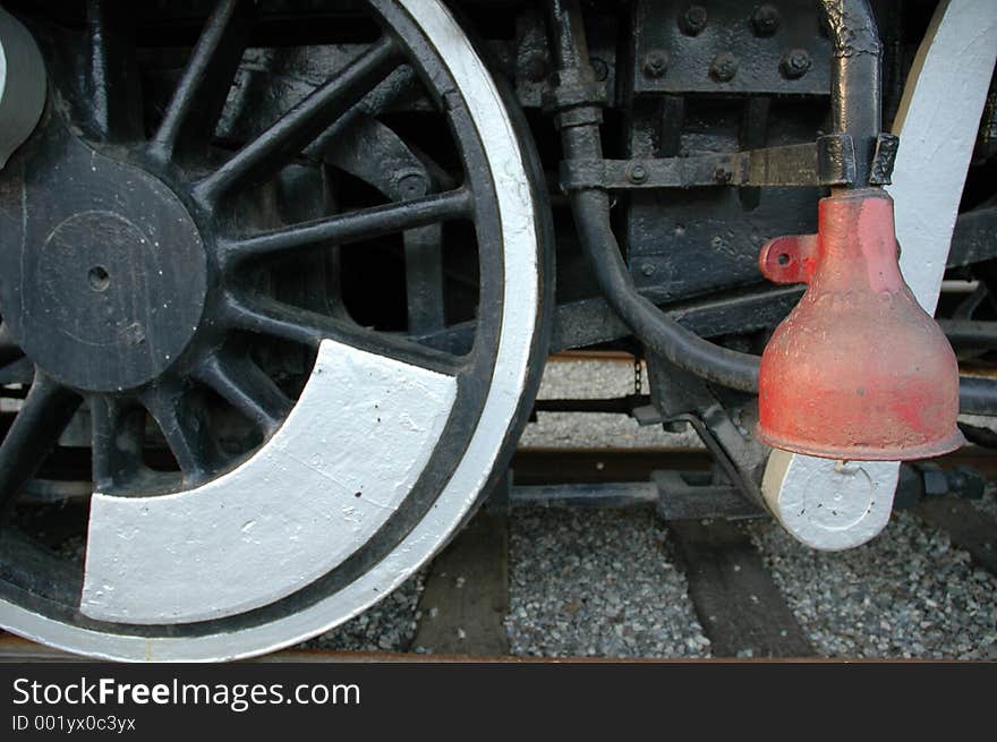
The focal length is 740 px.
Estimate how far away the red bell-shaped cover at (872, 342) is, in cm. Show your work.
Edges: (859, 189), (859, 460)
Real size ≈ 33.5 cm
Apparent size = 460 - 189 = 271 px
Distance = focal length × real size / apparent size = 740 × 33.5 / 271 = 91.5 cm
